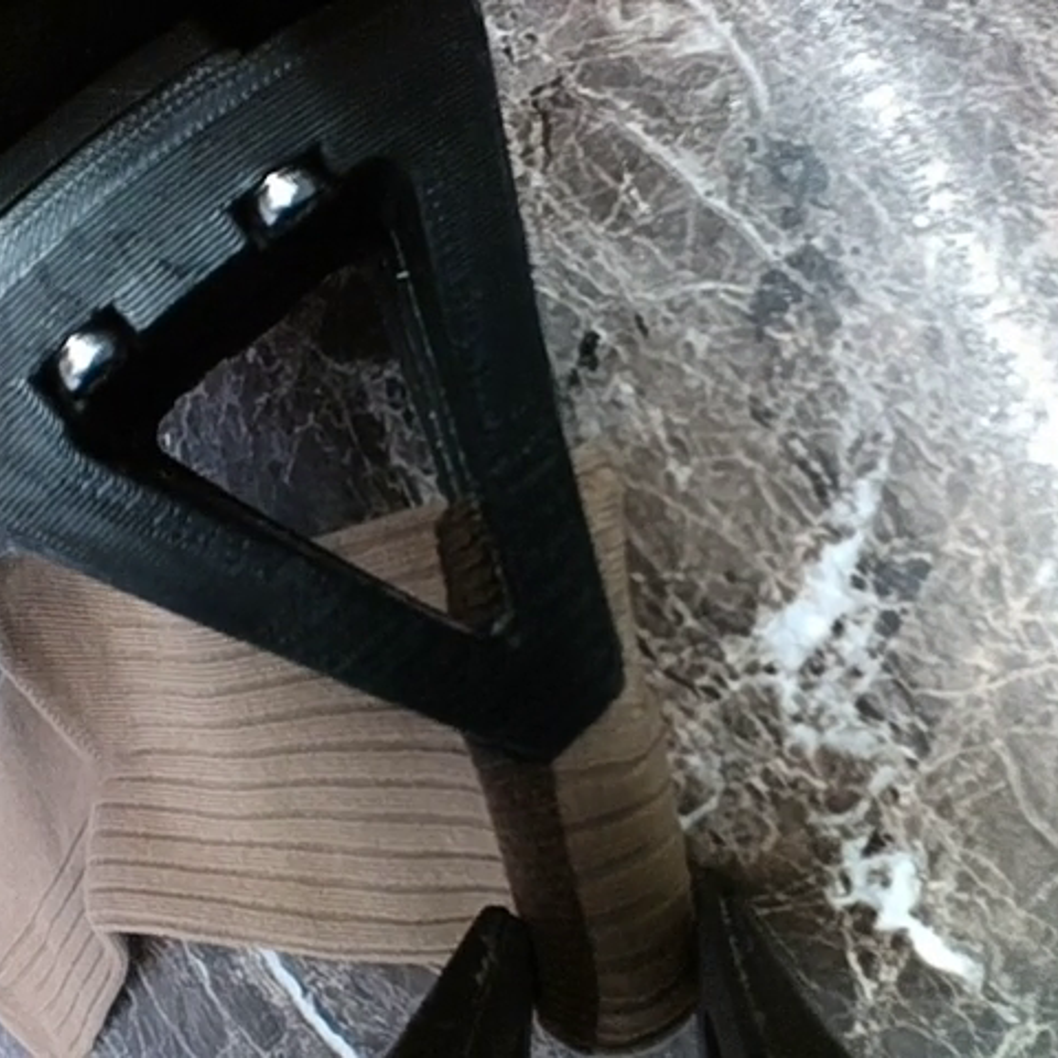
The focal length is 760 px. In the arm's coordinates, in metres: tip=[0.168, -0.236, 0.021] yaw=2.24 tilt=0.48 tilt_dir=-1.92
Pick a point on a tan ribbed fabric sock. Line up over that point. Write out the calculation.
Tan ribbed fabric sock: at (177, 783)
Where the gripper would land: (614, 932)
Gap right in the picture ≈ -0.088 m
Gap up in the picture ≈ 0.007 m
Picture right, in the arm's axes = (cos(yaw), sin(yaw)) = (cos(2.24), sin(2.24)) = (-0.620, 0.784)
Picture up, in the arm's axes = (-sin(yaw), cos(yaw)) = (-0.784, -0.620)
Move = gap right · picture right + gap up · picture up = -0.088 · (-0.620, 0.784) + 0.007 · (-0.784, -0.620) = (0.049, -0.073) m
New position = tip + move = (0.168, -0.236) + (0.049, -0.073) = (0.217, -0.309) m
Length of the move = √(0.049² + (-0.073)²) = 0.088 m
Lined up before the move (within 0.02 m)? 0.088 ≥ 0.02, so no
